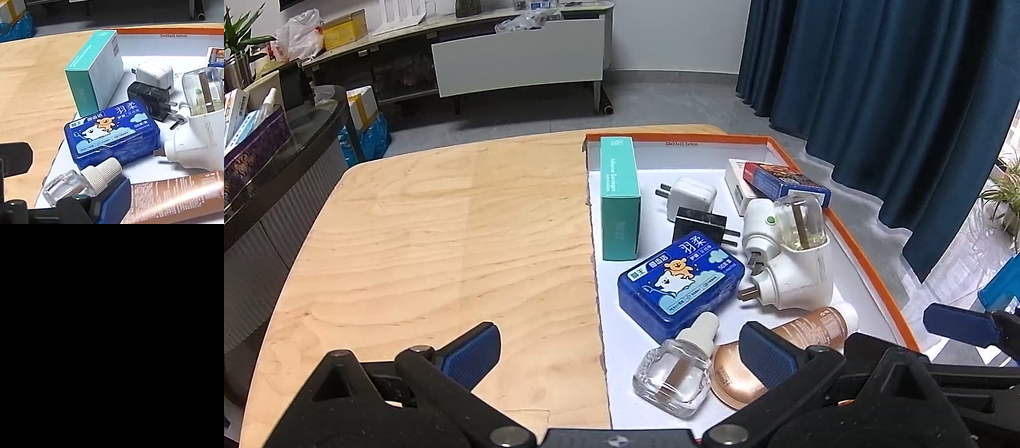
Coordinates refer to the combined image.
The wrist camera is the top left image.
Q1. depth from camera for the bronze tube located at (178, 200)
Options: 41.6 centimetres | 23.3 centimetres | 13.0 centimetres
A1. 23.3 centimetres

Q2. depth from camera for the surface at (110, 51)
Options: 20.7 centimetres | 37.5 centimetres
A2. 37.5 centimetres

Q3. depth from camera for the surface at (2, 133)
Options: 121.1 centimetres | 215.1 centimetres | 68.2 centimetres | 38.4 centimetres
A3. 38.4 centimetres

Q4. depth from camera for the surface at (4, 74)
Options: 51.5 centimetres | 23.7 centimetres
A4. 51.5 centimetres

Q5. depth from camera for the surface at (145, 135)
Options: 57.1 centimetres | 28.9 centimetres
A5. 28.9 centimetres

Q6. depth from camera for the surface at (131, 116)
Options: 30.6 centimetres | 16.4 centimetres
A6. 30.6 centimetres

